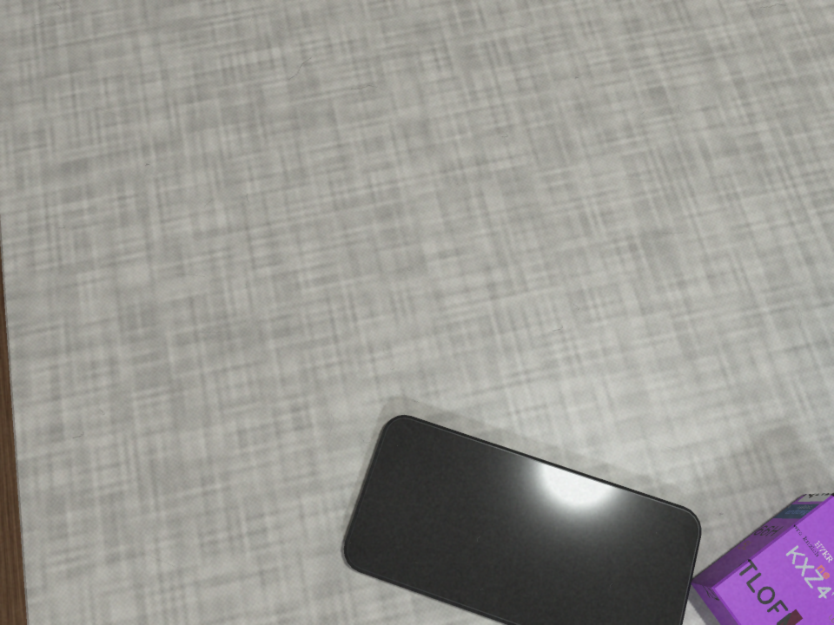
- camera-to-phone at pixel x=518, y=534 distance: 0.312 m
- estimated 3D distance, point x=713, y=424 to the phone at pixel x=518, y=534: 0.108 m
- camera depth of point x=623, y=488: 0.318 m
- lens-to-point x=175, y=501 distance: 0.325 m
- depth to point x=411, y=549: 0.311 m
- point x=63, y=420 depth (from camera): 0.335 m
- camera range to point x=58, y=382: 0.340 m
